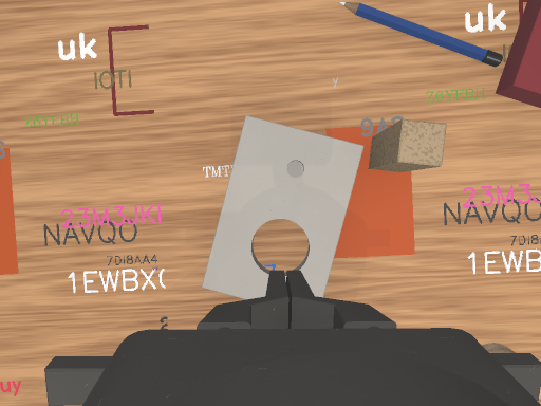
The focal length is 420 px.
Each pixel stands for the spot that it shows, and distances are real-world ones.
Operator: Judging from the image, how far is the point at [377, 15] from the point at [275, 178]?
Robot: About 12.6 cm.
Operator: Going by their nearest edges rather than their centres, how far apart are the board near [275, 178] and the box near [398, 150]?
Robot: About 0.7 cm.
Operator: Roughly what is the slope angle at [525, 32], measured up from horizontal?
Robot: About 90°.
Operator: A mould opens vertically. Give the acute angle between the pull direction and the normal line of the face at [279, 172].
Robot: About 0°.
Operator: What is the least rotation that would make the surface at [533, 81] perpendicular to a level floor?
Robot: About 90°.
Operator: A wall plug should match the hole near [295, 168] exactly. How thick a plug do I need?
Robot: About 1.1 cm.
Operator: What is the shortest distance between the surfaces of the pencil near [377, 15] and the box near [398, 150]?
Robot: About 6.5 cm.
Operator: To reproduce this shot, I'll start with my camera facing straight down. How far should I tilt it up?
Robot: About 3°.
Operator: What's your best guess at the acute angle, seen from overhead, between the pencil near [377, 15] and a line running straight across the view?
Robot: About 21°.
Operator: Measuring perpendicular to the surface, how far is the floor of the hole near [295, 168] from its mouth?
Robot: About 0.6 cm.
